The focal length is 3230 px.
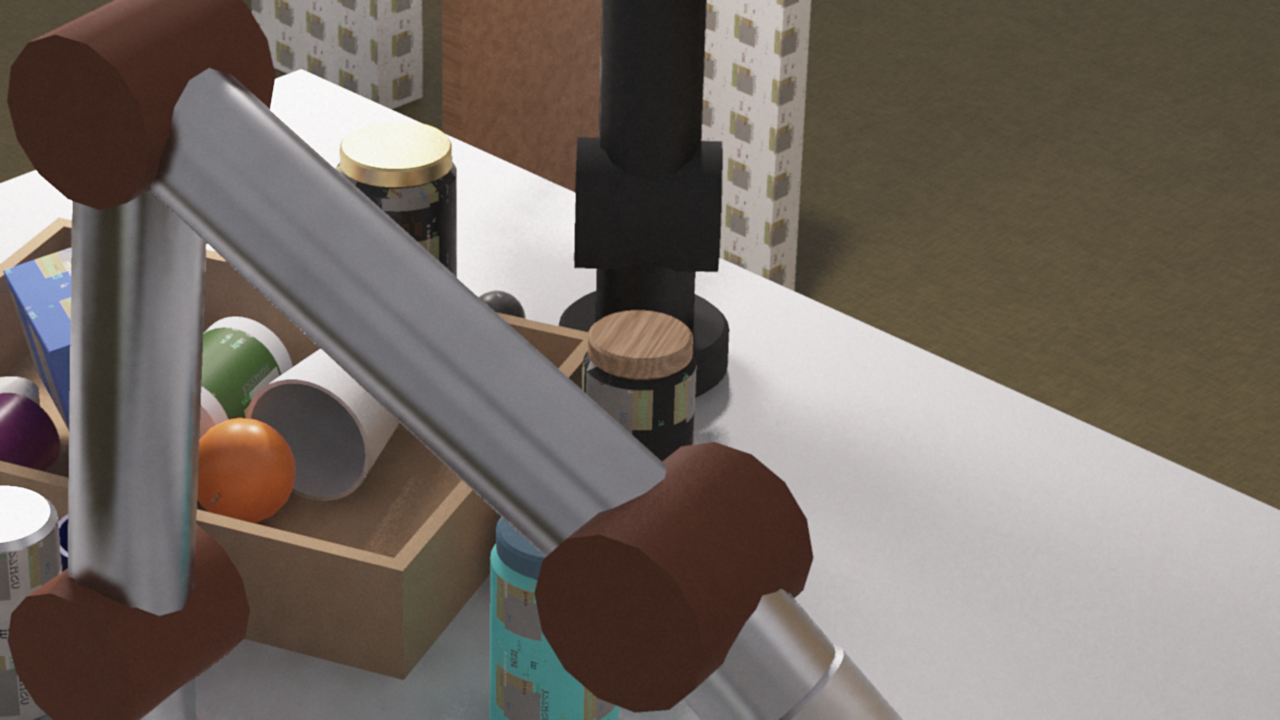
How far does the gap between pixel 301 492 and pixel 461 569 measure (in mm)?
159

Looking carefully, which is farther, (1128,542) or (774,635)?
(1128,542)

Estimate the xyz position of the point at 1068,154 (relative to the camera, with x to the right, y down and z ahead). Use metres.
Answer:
(0.579, -0.278, 4.369)

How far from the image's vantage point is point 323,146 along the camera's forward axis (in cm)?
247.1

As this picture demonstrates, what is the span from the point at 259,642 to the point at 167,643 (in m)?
0.248

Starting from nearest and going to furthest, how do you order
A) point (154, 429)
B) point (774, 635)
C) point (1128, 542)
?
point (774, 635)
point (154, 429)
point (1128, 542)

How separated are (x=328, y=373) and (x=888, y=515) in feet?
1.186

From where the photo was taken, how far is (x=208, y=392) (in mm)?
2014

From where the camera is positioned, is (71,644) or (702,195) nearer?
(71,644)

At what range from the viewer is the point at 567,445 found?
4.577 ft

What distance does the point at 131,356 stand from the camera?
5.102 ft

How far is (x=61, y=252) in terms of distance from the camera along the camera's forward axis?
2.075m

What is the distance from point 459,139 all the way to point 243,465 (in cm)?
177.5

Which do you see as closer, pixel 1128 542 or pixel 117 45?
pixel 117 45

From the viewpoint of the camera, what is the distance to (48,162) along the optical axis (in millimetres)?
1502

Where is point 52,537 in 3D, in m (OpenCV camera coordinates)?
(-0.322, 0.097, 1.775)

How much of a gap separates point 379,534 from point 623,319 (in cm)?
20.1

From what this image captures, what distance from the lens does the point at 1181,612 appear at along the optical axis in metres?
1.945

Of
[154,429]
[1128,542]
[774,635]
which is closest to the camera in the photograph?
[774,635]

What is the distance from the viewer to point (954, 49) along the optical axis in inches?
183.60

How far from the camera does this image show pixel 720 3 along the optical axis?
12.325ft

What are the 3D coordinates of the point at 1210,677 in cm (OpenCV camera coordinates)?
(33.3, 18.5, 188.6)

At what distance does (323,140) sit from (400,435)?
45.1 cm
